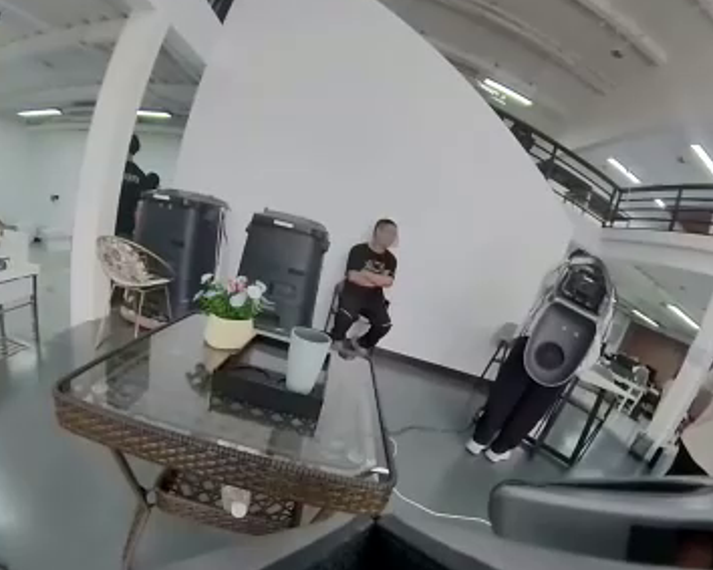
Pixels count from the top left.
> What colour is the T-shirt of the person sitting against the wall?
The seated person's T-shirt is black.
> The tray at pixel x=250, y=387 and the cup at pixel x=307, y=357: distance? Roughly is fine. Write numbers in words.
Twelve centimetres.
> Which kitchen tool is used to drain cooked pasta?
A colander
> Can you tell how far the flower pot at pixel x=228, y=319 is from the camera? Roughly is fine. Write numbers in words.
Seventy-three centimetres.
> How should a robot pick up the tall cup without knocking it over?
It should grip the cup gently around its sides and lift it straight up.
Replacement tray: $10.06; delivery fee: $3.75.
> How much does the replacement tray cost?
The replacement tray costs $10.06.
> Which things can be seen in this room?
There is a glass-topped wicker table, a potted flower arrangement, a cup, a black tray, a patterned chair, large dark cases and some people.
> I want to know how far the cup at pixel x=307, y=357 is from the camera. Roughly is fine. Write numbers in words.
Fifty-five centimetres.
